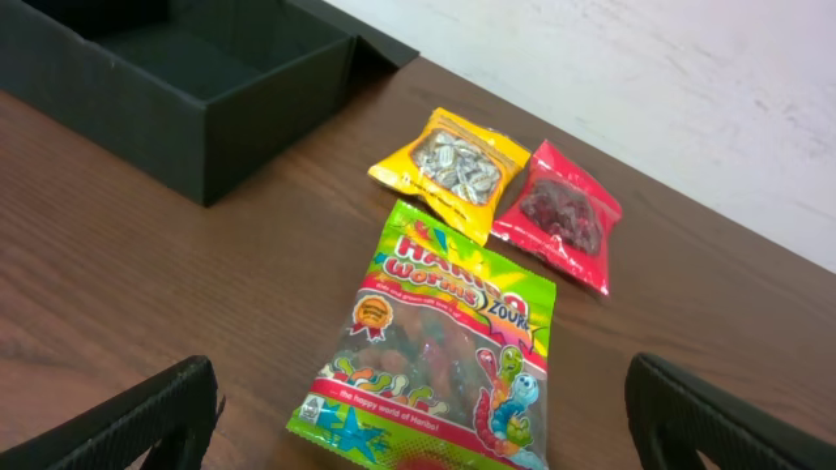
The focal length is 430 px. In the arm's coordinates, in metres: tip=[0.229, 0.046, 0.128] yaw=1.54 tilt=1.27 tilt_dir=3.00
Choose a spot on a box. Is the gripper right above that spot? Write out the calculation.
Box: pixel (244, 64)
Where the gripper would land: below the picture
Gap right in the picture ≈ -0.135 m
Gap up in the picture ≈ 0.367 m
Picture right, in the arm's axes = (cos(yaw), sin(yaw)) = (cos(1.54), sin(1.54)) = (0.031, 1.000)
Picture up, in the arm's axes = (-sin(yaw), cos(yaw)) = (-1.000, 0.031)
Move = gap right × picture right + gap up × picture up = -0.135 × (0.031, 1.000) + 0.367 × (-1.000, 0.031) = (-0.371, -0.124) m
Target = tip + move = (0.229, 0.046) + (-0.371, -0.124) = (-0.142, -0.078) m
Distance to move = √((-0.371)² + (-0.124)²) = 0.391 m
Lined up (within 0.02 m)? 0.391 ≥ 0.02, so no
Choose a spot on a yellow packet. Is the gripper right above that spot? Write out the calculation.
Yellow packet: pixel (457, 167)
Where the gripper would land: below the picture
Gap right in the picture ≈ 0.076 m
Gap up in the picture ≈ 0.270 m
Picture right, in the arm's axes = (cos(yaw), sin(yaw)) = (cos(1.54), sin(1.54)) = (0.031, 1.000)
Picture up, in the arm's axes = (-sin(yaw), cos(yaw)) = (-1.000, 0.031)
Move = gap right × picture right + gap up × picture up = 0.076 × (0.031, 1.000) + 0.270 × (-1.000, 0.031) = (-0.268, 0.084) m
Target = tip + move = (0.229, 0.046) + (-0.268, 0.084) = (-0.039, 0.130) m
Distance to move = √((-0.268)² + 0.084²) = 0.281 m
Lined up (within 0.02 m)? 0.281 ≥ 0.02, so no
